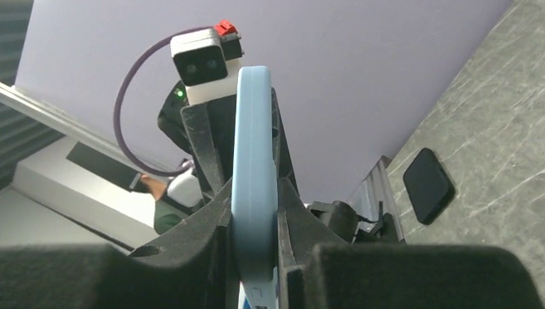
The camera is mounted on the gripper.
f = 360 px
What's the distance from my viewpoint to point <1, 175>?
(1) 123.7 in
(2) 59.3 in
1
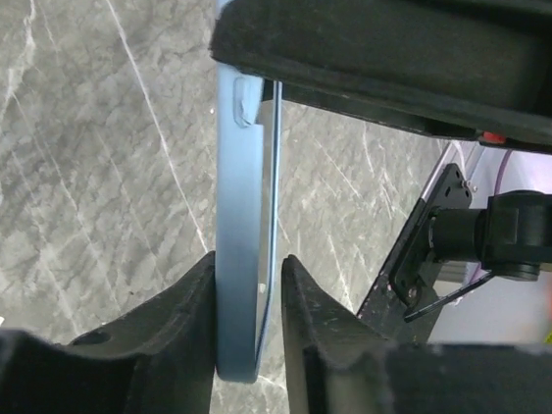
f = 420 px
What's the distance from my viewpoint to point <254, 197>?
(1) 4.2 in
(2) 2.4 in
1
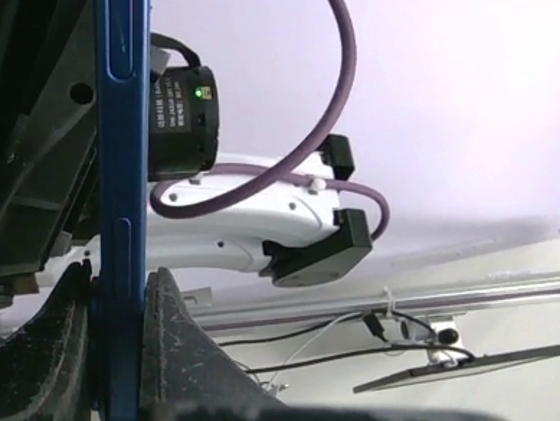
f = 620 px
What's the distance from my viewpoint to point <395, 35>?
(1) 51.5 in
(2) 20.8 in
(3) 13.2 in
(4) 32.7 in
4
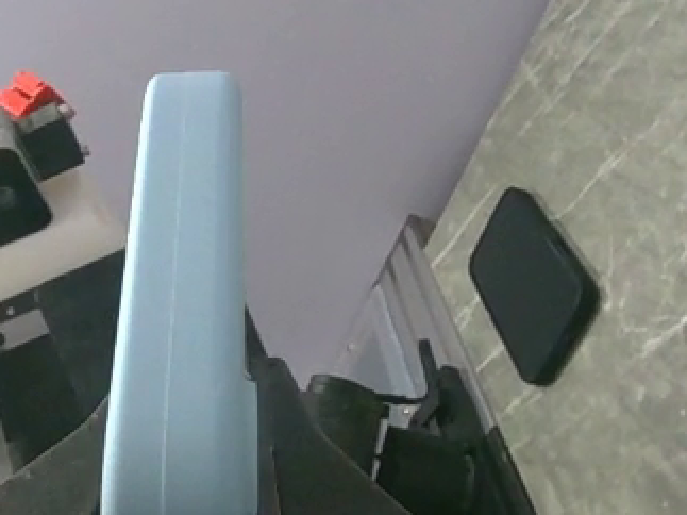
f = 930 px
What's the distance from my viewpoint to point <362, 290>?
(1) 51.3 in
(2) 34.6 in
2
